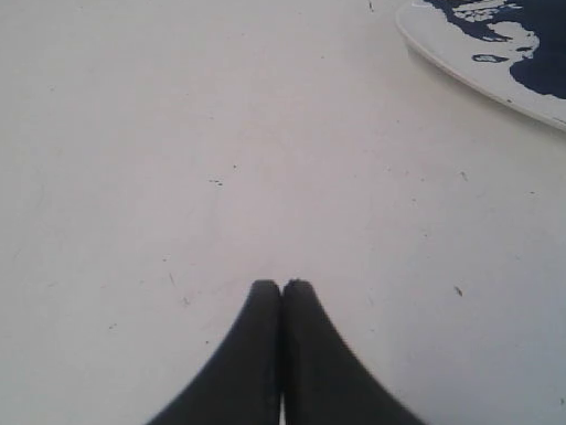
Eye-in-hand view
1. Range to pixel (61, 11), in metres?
0.476 m
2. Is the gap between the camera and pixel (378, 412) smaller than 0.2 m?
yes
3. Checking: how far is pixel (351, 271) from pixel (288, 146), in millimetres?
100 mm
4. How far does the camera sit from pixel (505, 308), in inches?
9.7 in
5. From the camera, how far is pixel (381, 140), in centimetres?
32.9 cm
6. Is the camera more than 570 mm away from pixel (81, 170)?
no
